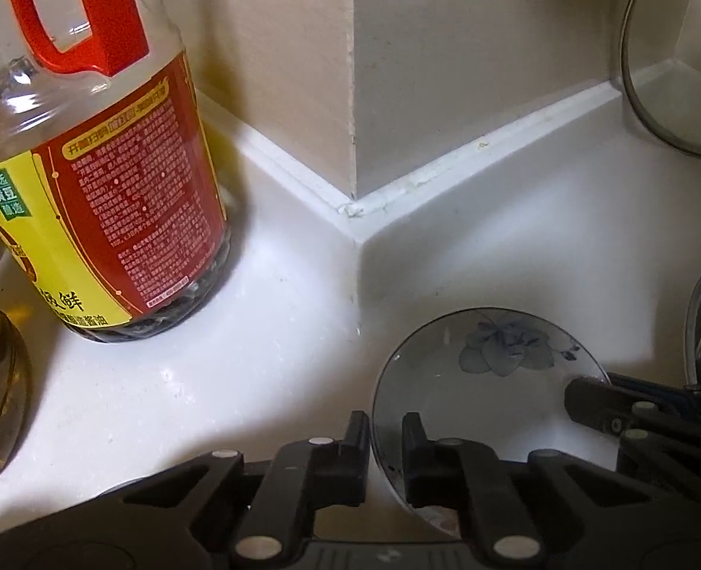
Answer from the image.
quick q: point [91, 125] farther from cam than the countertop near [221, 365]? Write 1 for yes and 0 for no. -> 0
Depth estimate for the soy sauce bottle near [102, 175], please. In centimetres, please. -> 13.6 centimetres
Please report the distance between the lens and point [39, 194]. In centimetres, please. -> 12.6 centimetres
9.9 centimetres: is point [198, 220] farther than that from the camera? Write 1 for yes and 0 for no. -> 1
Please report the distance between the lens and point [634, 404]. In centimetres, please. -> 12.7 centimetres
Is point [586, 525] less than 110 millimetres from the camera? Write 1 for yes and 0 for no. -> 1
